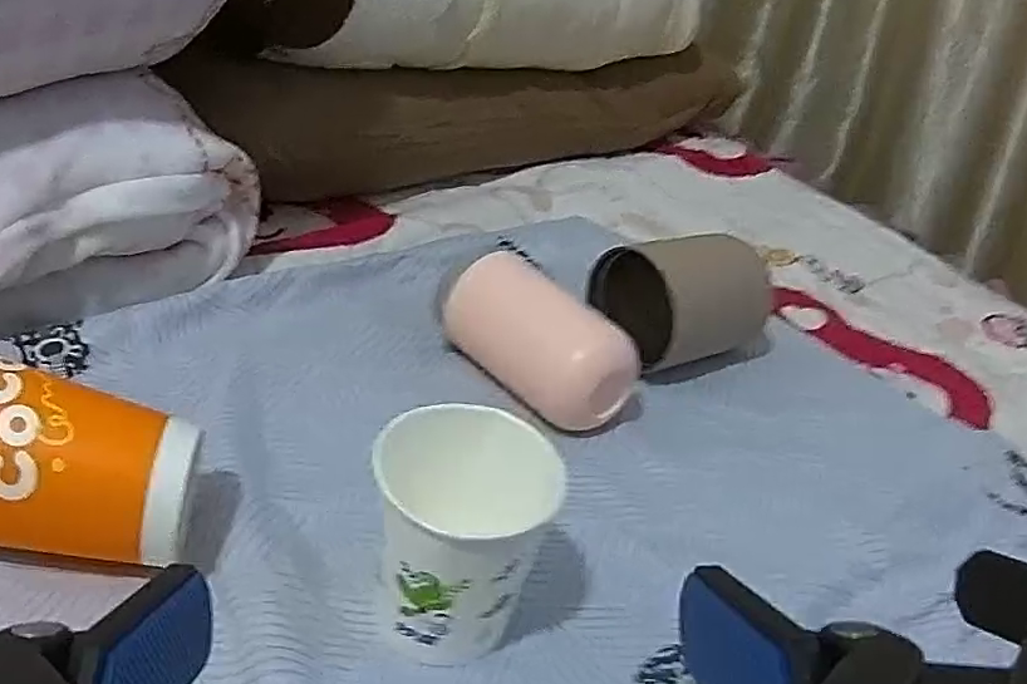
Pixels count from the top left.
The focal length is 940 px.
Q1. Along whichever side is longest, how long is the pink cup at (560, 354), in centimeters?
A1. 11.7 centimeters

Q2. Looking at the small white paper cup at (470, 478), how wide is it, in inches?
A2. 2.1 inches

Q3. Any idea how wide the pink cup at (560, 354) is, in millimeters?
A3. 61 millimeters

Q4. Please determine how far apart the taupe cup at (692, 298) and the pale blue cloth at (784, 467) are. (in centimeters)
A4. 11.1 centimeters

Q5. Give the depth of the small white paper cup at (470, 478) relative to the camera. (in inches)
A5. 13.7 inches

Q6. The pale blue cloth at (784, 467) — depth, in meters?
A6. 0.497 meters

